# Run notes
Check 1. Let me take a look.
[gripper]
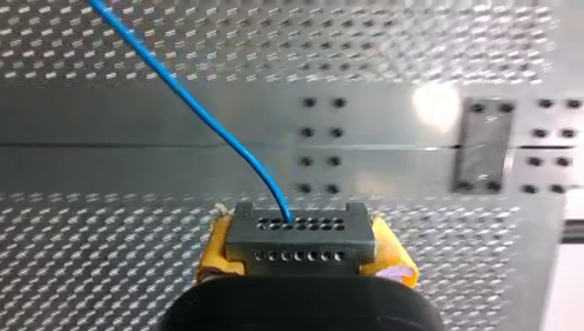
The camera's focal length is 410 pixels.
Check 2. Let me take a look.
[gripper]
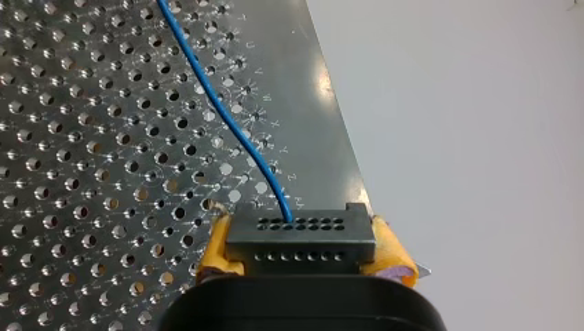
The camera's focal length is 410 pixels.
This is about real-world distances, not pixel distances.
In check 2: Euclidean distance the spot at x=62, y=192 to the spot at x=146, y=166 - 0.06 meters
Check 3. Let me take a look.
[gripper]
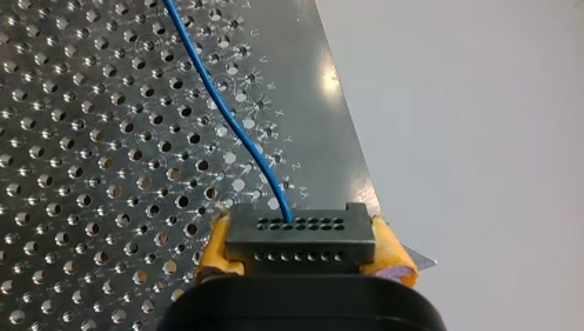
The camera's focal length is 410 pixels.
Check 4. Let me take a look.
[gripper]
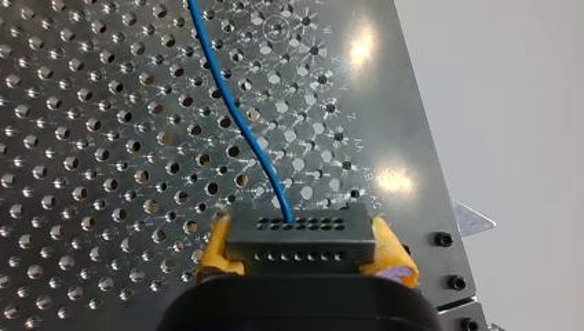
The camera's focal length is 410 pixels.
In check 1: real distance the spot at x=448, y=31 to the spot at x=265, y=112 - 0.20 meters
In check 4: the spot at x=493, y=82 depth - 0.30 meters
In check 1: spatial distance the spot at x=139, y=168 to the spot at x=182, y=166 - 0.04 meters
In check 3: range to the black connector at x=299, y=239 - 0.11 meters
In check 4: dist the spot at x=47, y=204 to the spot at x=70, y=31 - 0.11 meters
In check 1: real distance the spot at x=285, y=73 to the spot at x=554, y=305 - 0.42 meters
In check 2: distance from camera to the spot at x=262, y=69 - 0.30 meters
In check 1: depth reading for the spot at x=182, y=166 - 0.44 meters
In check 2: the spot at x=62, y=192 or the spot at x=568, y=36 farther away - the spot at x=568, y=36
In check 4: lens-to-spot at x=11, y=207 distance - 0.26 meters
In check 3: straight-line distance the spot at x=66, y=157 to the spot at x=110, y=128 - 0.03 meters
